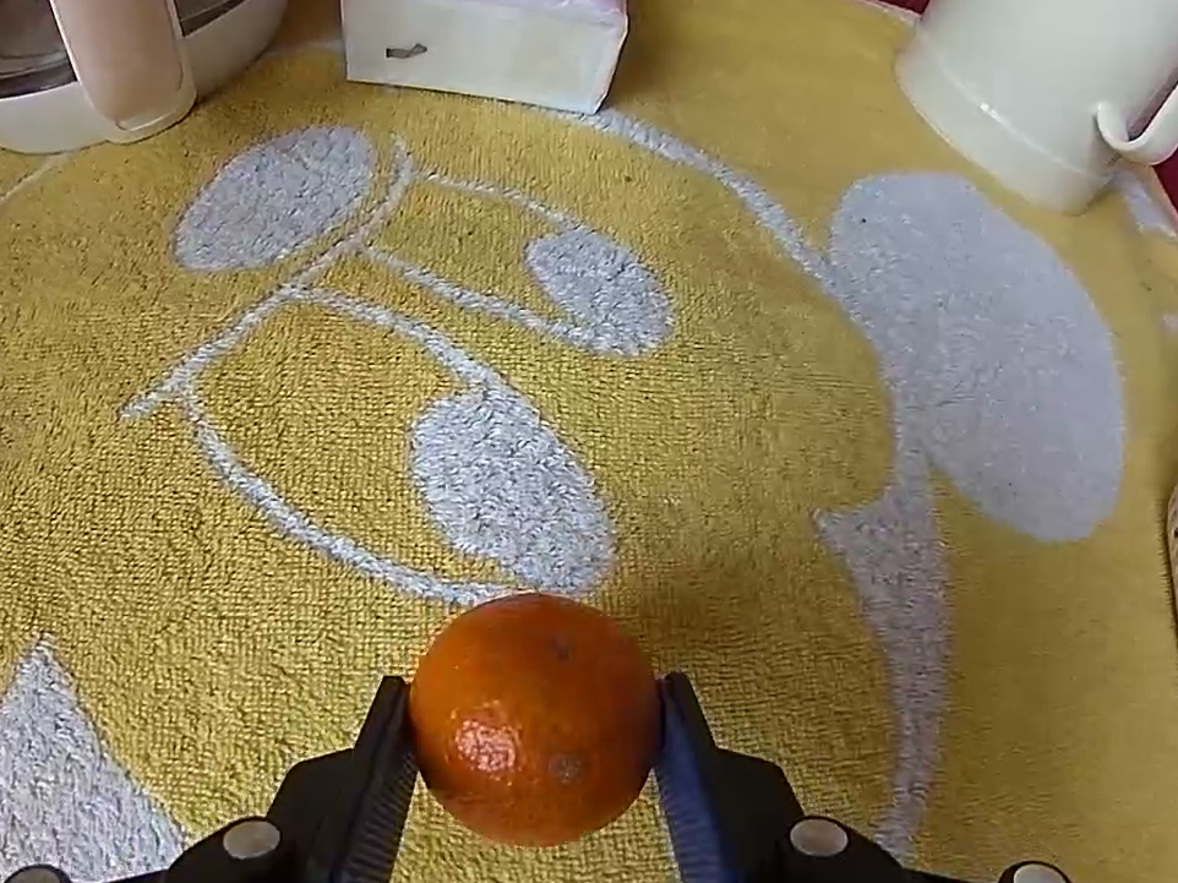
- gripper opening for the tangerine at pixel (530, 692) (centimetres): 3.6
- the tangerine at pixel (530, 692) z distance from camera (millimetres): 100
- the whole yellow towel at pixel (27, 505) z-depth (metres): 0.151
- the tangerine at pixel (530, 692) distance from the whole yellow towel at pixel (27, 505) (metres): 0.133
